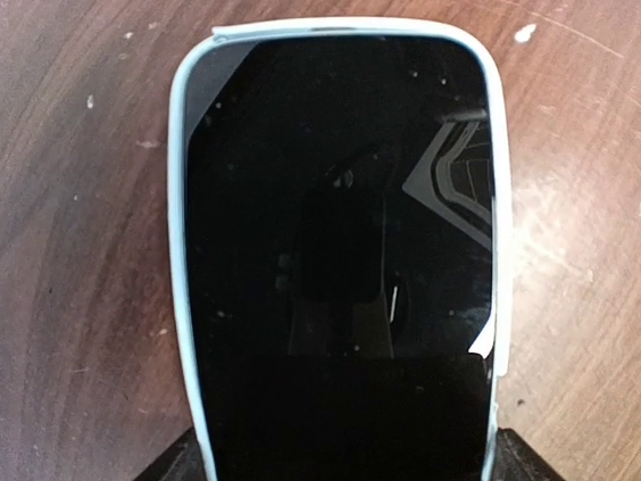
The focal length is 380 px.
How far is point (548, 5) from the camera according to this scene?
87 mm

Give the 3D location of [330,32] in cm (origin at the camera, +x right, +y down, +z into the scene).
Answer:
(0.2, -4.9, 8.1)

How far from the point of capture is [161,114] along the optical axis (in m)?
0.091

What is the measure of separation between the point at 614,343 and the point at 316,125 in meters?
0.109

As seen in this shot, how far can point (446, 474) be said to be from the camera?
3.26 inches

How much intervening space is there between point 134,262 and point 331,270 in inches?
2.05

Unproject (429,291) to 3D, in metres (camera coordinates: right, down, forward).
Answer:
(0.025, 0.012, 0.085)

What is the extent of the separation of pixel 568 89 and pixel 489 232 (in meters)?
0.052

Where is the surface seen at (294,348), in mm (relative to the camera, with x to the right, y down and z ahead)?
(-6, 24, 84)

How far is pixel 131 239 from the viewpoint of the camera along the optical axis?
0.304 feet

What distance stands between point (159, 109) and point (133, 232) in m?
0.033

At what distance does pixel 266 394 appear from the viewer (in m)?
0.084

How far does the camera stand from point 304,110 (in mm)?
83

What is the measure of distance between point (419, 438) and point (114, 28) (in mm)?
139

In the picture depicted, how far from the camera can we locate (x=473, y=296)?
0.278 ft

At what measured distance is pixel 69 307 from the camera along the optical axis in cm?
9.4

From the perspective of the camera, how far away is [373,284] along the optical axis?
84 mm

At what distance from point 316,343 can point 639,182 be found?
0.108 metres
